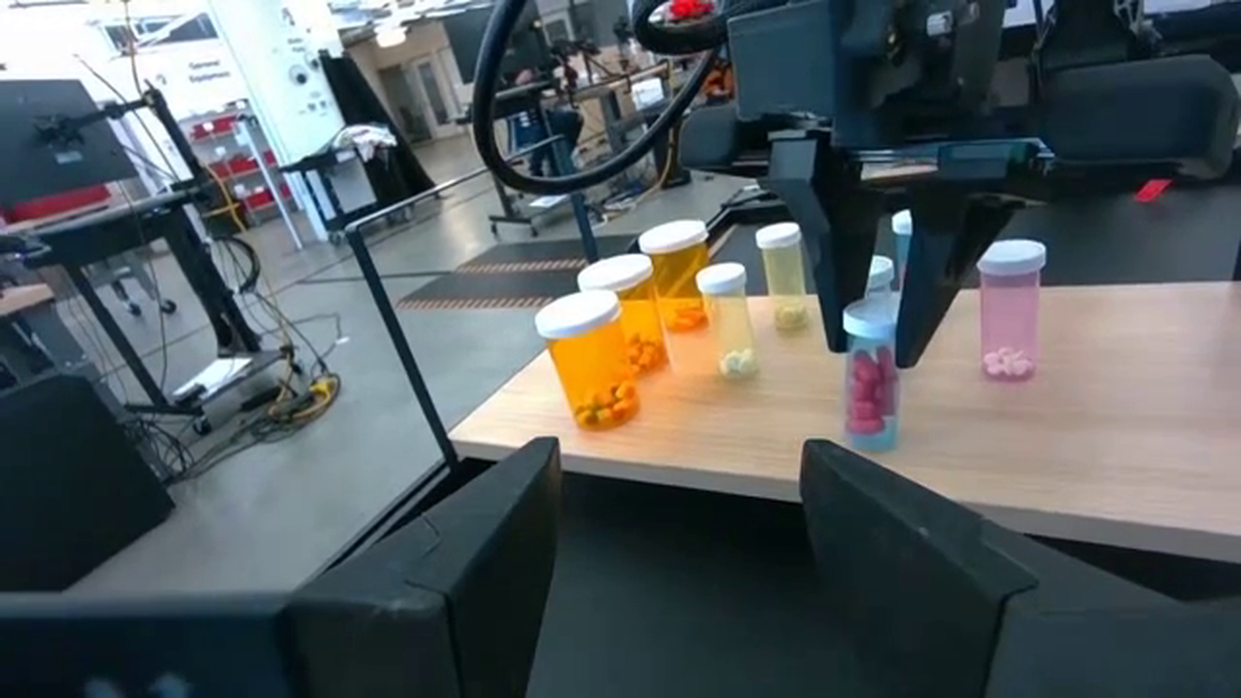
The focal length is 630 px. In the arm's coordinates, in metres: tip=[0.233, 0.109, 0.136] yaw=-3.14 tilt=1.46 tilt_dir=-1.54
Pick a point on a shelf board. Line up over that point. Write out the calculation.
Shelf board: at (1086, 448)
Where the gripper would land: below the image
Offset right in the image: about 0.145 m
Offset up in the image: about 0.112 m
Image right, in the arm's axes = (cos(yaw), sin(yaw)) = (cos(-3.14), sin(-3.14)) = (-1.000, -0.002)
Image up, in the arm's axes = (-sin(yaw), cos(yaw)) = (0.002, -1.000)
Move = offset right * image right + offset up * image up = 0.145 * (-1.000, -0.002) + 0.112 * (0.002, -1.000) = (-0.145, -0.112) m
Target = tip + move = (0.233, 0.109) + (-0.145, -0.112) = (0.088, -0.003) m
Length of the move = sqrt((-0.145)^2 + (-0.112)^2) = 0.183 m
Already lined up (within 0.02 m)? 0.183 >= 0.02, so no
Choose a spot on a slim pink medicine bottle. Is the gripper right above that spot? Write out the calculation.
Slim pink medicine bottle: at (869, 390)
Where the gripper would land: below the image
Offset right in the image: about 0.073 m
Offset up in the image: about 0.141 m
Image right, in the arm's axes = (cos(yaw), sin(yaw)) = (cos(-3.14), sin(-3.14)) = (-1.000, -0.002)
Image up, in the arm's axes = (-sin(yaw), cos(yaw)) = (0.002, -1.000)
Move = offset right * image right + offset up * image up = 0.073 * (-1.000, -0.002) + 0.141 * (0.002, -1.000) = (-0.073, -0.141) m
Target = tip + move = (0.233, 0.109) + (-0.073, -0.141) = (0.160, -0.032) m
Length of the move = sqrt((-0.073)^2 + (-0.141)^2) = 0.159 m
Lined up (within 0.02 m)? 0.159 >= 0.02, so no
